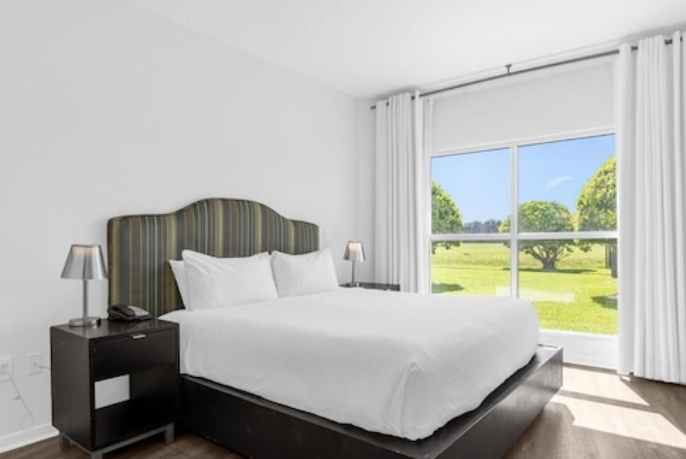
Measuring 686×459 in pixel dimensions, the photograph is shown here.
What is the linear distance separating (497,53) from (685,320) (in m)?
2.52

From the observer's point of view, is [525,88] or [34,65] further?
[525,88]

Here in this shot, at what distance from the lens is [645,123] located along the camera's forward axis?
3.40 m

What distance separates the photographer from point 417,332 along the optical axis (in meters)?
2.00

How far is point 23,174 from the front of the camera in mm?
2494

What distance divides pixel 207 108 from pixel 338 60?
1.25m

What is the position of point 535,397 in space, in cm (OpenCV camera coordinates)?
(108, 94, 247)

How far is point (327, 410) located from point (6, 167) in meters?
2.14

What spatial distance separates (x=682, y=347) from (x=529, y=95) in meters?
2.43

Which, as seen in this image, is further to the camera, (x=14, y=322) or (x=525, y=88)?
(x=525, y=88)

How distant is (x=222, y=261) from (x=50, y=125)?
4.23 feet

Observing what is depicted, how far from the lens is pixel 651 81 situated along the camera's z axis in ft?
11.1

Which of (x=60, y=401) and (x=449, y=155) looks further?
(x=449, y=155)

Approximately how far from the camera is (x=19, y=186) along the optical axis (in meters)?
2.47

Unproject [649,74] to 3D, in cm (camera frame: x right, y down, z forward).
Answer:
(234, -118, 338)

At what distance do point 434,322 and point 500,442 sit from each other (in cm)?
61

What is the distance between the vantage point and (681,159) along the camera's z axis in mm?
3261

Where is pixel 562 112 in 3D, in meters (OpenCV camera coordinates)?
(1.97, -1.04, 3.98)

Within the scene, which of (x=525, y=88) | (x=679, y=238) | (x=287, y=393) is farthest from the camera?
(x=525, y=88)

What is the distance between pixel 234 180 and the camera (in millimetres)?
3656

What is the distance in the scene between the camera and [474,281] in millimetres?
4652

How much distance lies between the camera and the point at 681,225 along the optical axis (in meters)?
3.25

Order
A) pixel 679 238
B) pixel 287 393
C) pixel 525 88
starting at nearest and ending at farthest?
pixel 287 393 → pixel 679 238 → pixel 525 88
